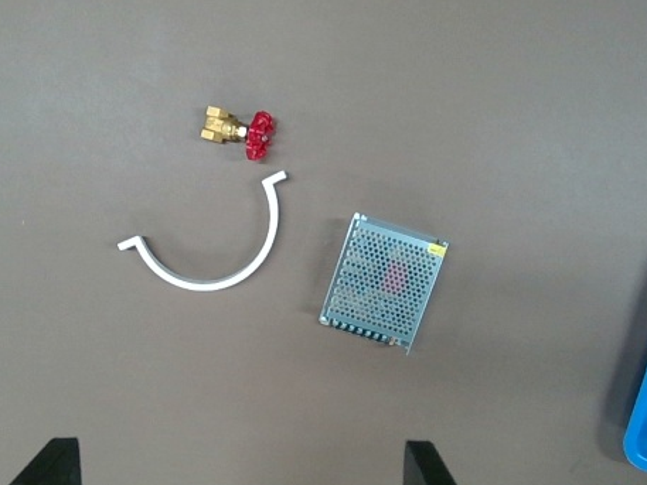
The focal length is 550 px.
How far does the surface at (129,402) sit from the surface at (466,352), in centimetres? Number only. 39.8
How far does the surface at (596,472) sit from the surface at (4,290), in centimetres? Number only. 73.0
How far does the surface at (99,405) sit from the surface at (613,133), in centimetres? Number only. 65.6
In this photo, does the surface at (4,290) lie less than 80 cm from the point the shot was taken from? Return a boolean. true
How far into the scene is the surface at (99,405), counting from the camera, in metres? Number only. 0.621
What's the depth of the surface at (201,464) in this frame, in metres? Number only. 0.638
